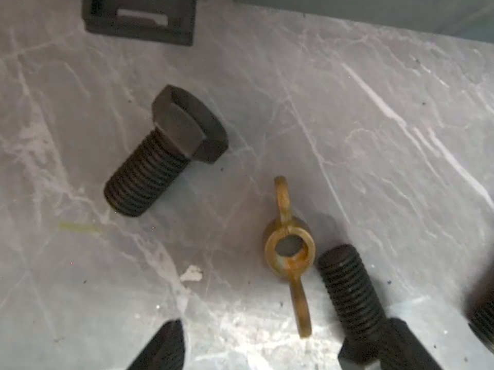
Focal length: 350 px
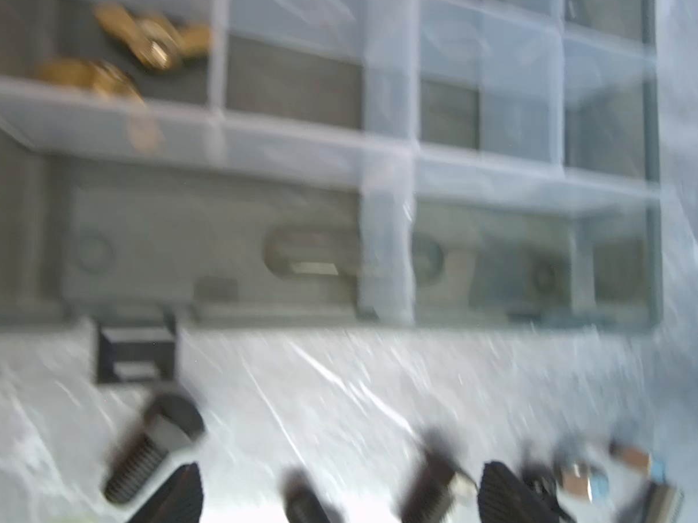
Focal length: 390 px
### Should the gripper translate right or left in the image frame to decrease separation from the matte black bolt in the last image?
Left

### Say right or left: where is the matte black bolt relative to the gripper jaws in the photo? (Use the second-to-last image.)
Right

